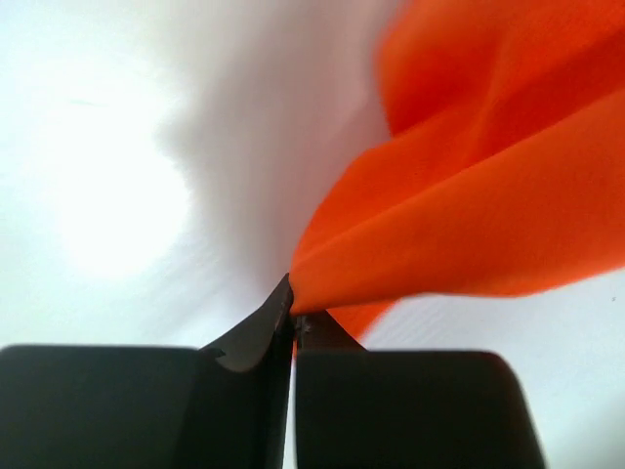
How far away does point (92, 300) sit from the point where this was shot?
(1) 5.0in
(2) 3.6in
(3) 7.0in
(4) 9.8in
(3)
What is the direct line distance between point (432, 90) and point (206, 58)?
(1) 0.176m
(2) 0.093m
(2)
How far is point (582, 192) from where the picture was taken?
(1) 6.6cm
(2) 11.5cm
(2)
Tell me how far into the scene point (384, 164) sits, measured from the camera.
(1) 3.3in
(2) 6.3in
(2)
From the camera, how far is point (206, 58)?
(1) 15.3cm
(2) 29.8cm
(1)
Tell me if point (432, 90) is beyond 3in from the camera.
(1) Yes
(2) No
(1)
